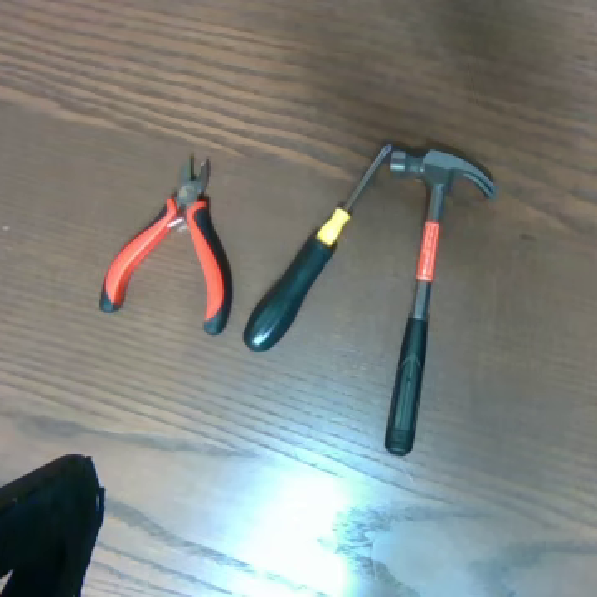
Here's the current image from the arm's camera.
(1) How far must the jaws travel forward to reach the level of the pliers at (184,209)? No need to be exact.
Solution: 255 millimetres.
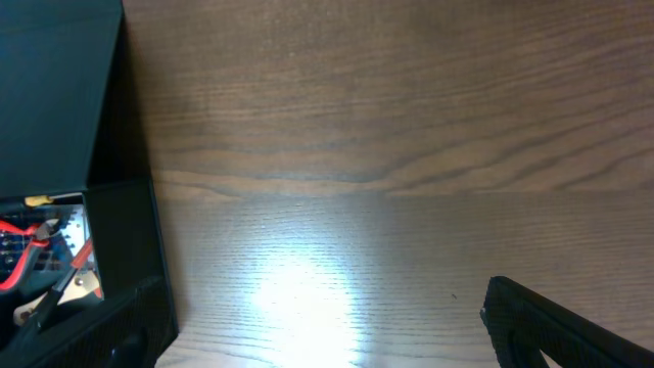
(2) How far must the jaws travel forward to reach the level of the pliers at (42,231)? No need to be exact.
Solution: 224 millimetres.
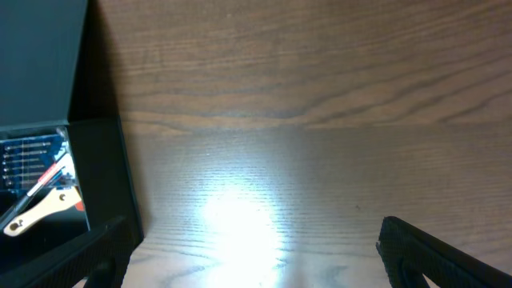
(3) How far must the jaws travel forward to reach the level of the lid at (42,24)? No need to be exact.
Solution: 262 millimetres.
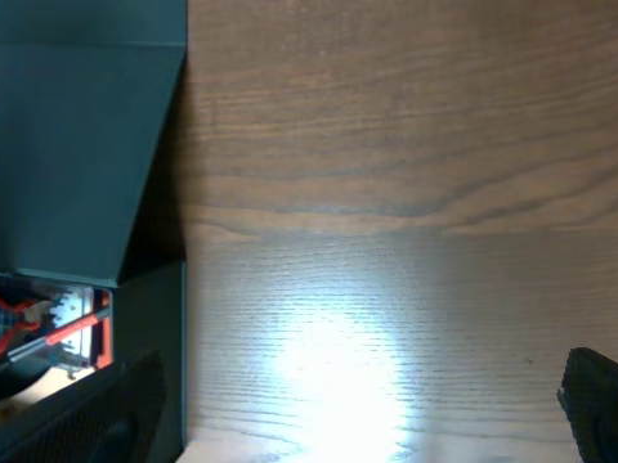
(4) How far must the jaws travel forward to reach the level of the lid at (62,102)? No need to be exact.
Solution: 241 millimetres.
